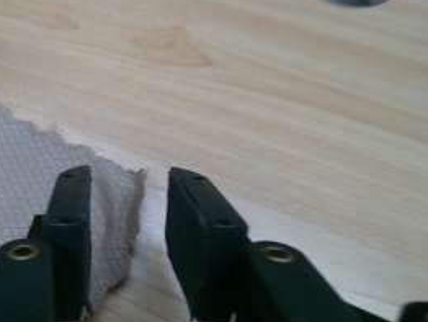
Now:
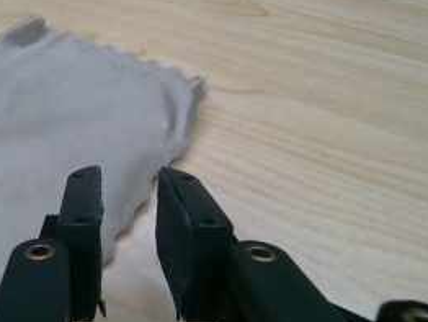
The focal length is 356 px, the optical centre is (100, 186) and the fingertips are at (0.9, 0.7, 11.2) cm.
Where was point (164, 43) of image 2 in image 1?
[82, 111]
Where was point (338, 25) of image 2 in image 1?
[295, 79]
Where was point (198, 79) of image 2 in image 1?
[132, 172]
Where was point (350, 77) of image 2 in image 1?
[312, 159]
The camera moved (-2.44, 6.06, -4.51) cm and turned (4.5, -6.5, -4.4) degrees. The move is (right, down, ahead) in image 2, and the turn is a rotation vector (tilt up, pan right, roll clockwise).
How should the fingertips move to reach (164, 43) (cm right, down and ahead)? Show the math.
In image 1: (82, 111)
Lens distortion: small
Corrected for the turn = (82, 111) rotated by (-4.5, 6.5, 4.4) degrees = (127, 140)
Shift in y = 140 − 43 = 97 px
Pixels from centre = 140 − 186 = -46 px
Depth = (focal length × move down − pixels from centre × move ahead) / shift = (356 × 6.06 − (-46) × (-4.51)) / 97 = (2157.36 − 207.46) / 97 = 1949.9 / 97 = 20.1 cm
Right of the camera = (x − centre x) × depth / focal length = (164 − 100) × 20.1 / 356 = 3.6 cm
Down from the camera = (y − centre y) × depth / focal length = (43 − 186) × 20.1 / 356 = -8.1 cm
Offset = (right, down, depth) − fingertips = (3.6, -8.1, 20.1) − (0.9, 0.7, 11.2) = (2.7, -8.8, 8.9) cm
Between the fingers? no
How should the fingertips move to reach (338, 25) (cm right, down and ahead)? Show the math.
In image 1: (295, 79)
Lens distortion: small
Corrected for the turn = (295, 79) rotated by (-4.5, 6.5, 4.4) degrees = (354, 120)
Shift in y = 120 − 25 = 95 px
Pixels from centre = 120 − 186 = -66 px
Depth = (focal length × move down − pixels from centre × move ahead) / shift = (356 × 6.06 − (-66) × (-4.51)) / 95 = (2157.36 − 297.66) / 95 = 1859.7 / 95 = 19.6 cm
Right of the camera ≈ 13.3 cm
Down from the camera ≈ -8.9 cm
Offset = (right, down, depth) − fingertips = (13.3, -8.9, 19.6) − (0.9, 0.7, 11.2) = (12.4, -9.6, 8.4) cm
Between the fingers? no
